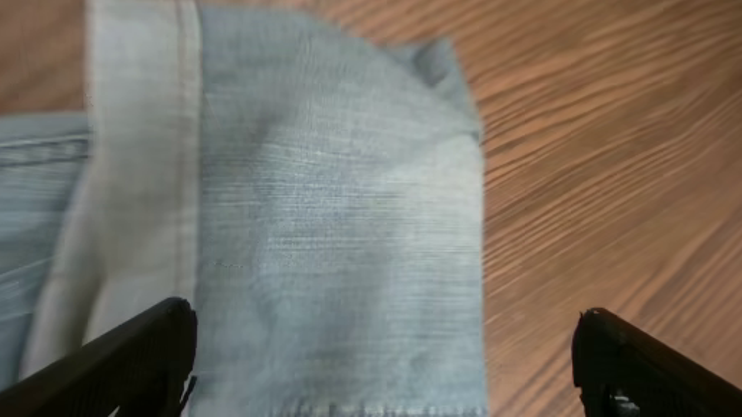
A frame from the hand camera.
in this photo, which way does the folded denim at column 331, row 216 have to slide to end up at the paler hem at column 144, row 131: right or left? Left.
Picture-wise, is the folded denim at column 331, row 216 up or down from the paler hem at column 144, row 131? Down.
